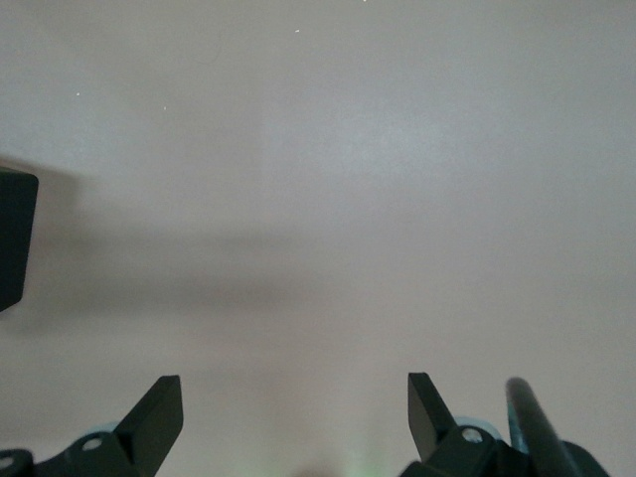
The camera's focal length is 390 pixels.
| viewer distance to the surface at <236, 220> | 64.1 centimeters. |
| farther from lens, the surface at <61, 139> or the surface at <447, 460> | The surface at <61, 139>. |
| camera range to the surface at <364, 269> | 65.4 centimeters. |
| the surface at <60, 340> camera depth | 67.1 centimeters. |
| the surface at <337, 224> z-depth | 64.2 centimeters. |
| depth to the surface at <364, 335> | 67.2 centimeters. |
